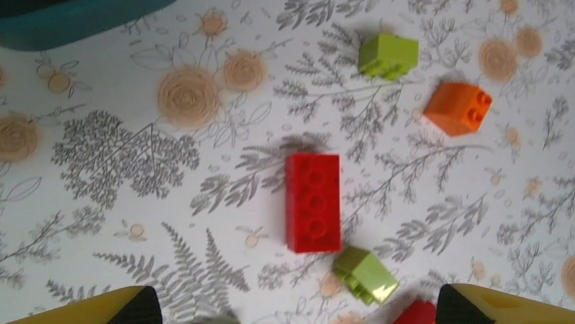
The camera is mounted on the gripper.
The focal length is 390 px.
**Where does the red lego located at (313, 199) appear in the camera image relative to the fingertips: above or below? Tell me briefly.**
In the camera image, the red lego located at (313, 199) is above the fingertips.

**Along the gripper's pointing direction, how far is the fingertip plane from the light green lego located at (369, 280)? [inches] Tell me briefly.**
That'd be 4.8 in.

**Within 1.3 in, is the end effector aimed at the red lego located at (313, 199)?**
No

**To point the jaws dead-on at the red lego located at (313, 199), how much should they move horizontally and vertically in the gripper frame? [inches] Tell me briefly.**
Move 0.5 in right and 2.4 in down.

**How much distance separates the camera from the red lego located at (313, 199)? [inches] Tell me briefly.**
That's 10.0 in.

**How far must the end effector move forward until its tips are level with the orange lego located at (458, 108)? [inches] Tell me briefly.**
It's 8.2 in.

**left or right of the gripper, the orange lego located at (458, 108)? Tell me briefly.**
The answer is right.

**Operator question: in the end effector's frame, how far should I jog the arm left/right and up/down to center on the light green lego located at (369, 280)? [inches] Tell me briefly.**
The gripper should go 1.9 in right and 4.2 in down.

